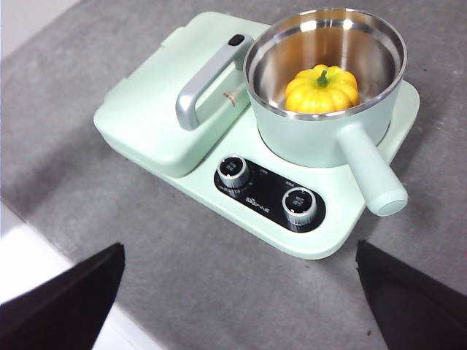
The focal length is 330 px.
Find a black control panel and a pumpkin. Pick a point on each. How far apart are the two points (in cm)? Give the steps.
Black control panel: at (269, 195), depth ≈ 35.4 cm
Pumpkin: at (321, 89), depth ≈ 35.0 cm
Gap across the image ≈ 12.6 cm
Depth gap = 35.4 - 35.0 = 0.4 cm
Straight-line distance = √(gap across the image² + depth gap²) = √(12.6² + 0.4²) = 12.6 cm
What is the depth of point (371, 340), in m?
0.312
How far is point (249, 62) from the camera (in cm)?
34.9
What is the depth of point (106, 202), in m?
0.468
